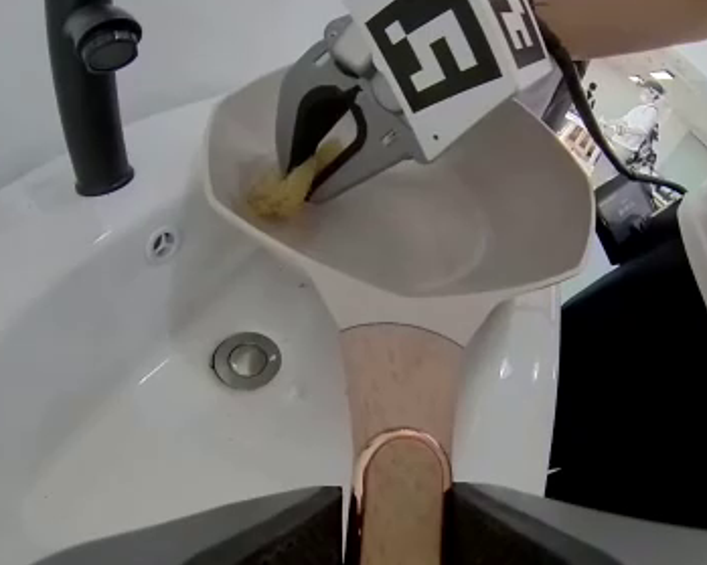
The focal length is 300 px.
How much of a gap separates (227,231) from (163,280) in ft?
0.23

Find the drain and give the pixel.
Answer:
[246,357]

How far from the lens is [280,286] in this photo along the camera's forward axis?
0.31m

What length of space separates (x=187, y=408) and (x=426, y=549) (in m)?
0.22

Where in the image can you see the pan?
(485,227)

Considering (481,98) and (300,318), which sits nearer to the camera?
(481,98)

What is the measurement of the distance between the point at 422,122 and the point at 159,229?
18.8 cm

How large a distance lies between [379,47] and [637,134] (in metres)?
3.81

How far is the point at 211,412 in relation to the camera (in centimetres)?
22.2

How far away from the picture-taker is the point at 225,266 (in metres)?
0.28

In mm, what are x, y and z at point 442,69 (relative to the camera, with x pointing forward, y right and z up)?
(129, 39, 102)

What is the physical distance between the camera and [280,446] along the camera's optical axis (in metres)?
0.21

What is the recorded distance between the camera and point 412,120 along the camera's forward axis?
0.16 m

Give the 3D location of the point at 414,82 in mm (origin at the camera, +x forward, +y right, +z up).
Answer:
(141, 28, 102)

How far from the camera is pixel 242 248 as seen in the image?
0.29 meters

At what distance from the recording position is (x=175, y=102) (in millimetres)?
292

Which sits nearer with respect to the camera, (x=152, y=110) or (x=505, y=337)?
(x=505, y=337)

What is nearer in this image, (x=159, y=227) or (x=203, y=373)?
(x=159, y=227)

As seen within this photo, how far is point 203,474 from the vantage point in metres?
0.19
